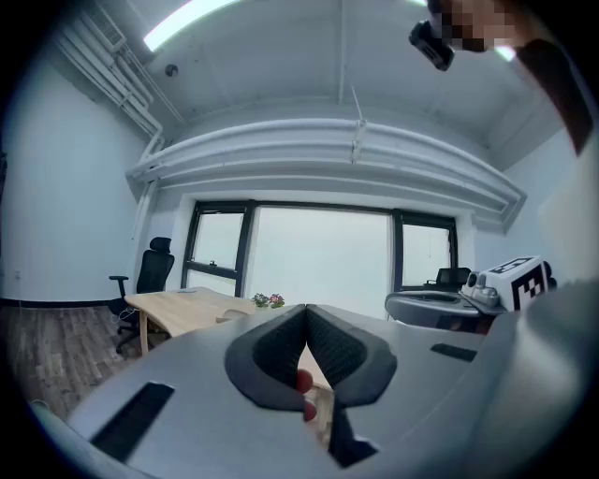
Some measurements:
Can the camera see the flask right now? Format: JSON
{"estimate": false}
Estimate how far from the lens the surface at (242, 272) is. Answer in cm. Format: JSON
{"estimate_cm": 144}
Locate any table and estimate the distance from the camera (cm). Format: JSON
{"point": [182, 304], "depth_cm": 71}
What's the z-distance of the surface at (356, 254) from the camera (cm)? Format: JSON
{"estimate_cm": 142}
